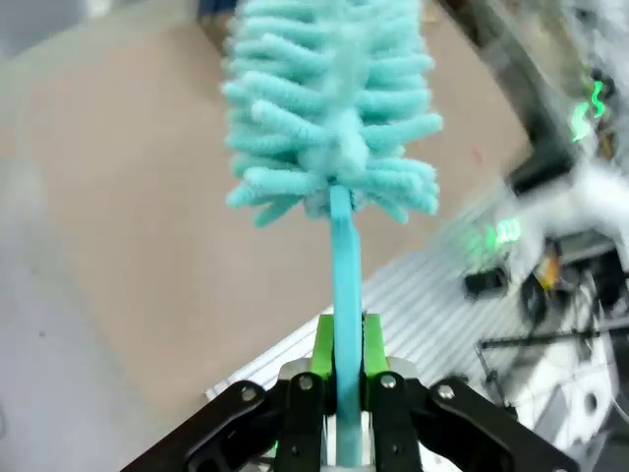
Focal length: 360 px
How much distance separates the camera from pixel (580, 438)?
873 mm
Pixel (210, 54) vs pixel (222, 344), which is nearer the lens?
pixel (222, 344)
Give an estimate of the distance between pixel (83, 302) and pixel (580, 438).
1483 mm
